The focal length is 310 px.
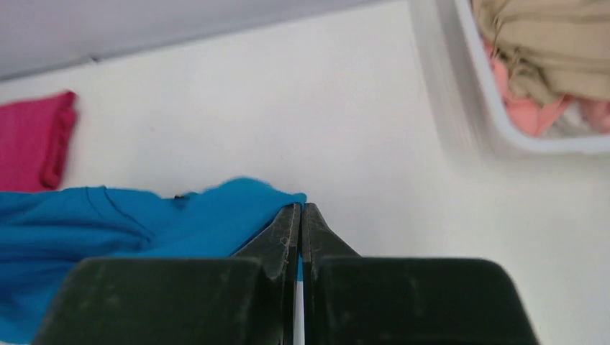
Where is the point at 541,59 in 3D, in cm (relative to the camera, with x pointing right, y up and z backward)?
(25.4, 12.4, -33.3)

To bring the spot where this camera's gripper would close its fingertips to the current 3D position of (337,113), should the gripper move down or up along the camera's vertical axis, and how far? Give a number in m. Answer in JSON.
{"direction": "up", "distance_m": 0.104}

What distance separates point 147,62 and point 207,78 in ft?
0.48

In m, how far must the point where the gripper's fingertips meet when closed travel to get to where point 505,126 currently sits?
0.24

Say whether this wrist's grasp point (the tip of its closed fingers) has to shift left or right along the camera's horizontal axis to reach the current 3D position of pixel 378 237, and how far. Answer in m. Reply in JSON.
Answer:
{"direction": "right", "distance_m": 0.089}

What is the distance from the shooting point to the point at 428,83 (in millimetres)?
443

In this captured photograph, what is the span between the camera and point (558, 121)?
35.8 cm

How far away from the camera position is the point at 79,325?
0.098ft

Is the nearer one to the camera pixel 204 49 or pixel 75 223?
pixel 75 223

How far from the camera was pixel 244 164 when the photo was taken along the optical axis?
0.45 meters

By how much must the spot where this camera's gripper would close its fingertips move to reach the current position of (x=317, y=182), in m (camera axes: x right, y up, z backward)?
(0.017, 0.004, -0.268)

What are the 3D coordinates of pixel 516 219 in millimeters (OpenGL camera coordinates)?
(239, -52, -350)

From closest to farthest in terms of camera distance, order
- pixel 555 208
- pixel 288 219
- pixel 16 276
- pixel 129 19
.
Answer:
pixel 288 219, pixel 16 276, pixel 555 208, pixel 129 19

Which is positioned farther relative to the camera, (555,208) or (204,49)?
(204,49)

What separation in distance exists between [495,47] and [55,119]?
0.68m

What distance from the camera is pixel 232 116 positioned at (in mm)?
491

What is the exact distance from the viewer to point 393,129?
1.394ft

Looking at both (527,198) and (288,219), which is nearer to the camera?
(288,219)

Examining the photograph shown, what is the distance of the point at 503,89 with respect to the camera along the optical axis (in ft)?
1.13

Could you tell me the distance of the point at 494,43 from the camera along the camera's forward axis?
1.168 feet

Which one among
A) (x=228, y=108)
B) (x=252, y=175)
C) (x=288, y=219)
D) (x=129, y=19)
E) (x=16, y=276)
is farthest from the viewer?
(x=129, y=19)

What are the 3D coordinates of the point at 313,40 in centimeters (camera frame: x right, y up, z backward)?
(1.1, 22.3, -52.0)

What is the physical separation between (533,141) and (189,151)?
43.6 cm

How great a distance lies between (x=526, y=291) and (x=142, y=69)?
2.224ft

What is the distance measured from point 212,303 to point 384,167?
392mm

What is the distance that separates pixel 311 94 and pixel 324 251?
41.5cm

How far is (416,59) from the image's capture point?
464 millimetres
